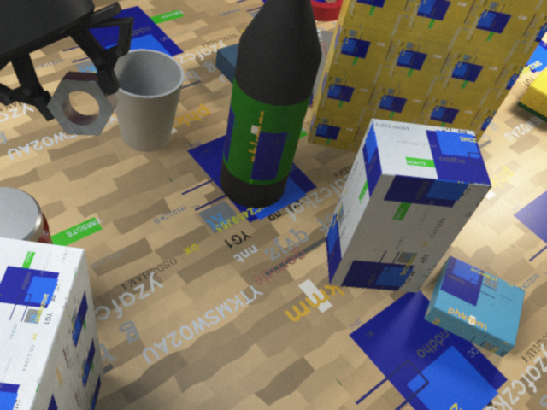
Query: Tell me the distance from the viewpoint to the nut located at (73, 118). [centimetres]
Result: I'd say 39.4 cm.
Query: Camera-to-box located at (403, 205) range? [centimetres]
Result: Estimated at 48.3 cm.
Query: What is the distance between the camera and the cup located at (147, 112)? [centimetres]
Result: Roughly 59.9 cm from the viewpoint.
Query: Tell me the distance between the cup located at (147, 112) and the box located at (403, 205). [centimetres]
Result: The distance is about 28.7 cm.
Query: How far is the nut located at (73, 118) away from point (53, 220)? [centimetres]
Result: That's roughly 21.5 cm.
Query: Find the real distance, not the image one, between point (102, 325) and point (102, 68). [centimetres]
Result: Around 24.7 cm, point to point.
